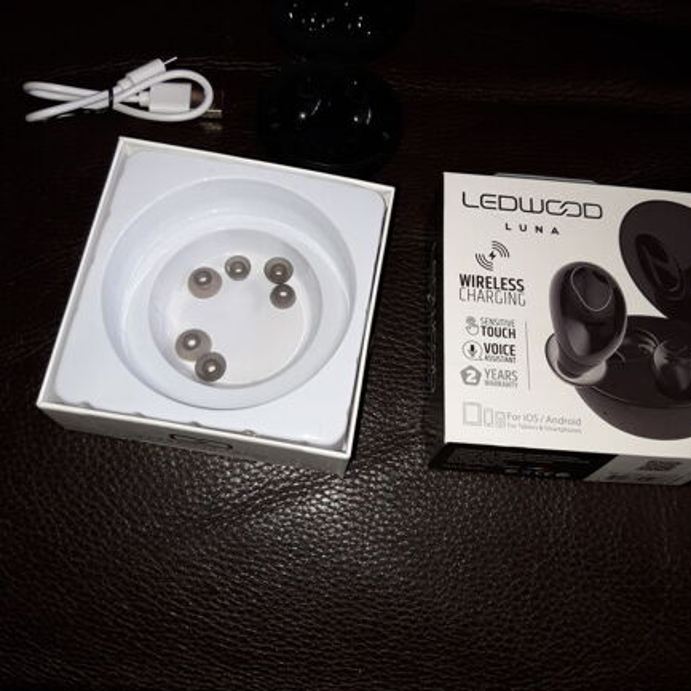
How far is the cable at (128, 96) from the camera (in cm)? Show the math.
Edge pixels: (23, 91), (214, 91)
Physical size ≈ 8.7 cm
Size in pixels = 214 - 23 = 191 px
Focal length ≈ 770 px
Depth = focal length · physical size / size in pixels = 770 · 8.7 / 191 = 35.1 cm
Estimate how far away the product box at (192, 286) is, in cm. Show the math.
Edge pixels: (73, 281), (371, 335)
Physical size ≈ 12.0 cm
Size in pixels = √((371 - 73)² + (335 - 281)²) = 303 px
Depth = focal length · physical size / size in pixels = 770 · 12.0 / 303 = 30.5 cm
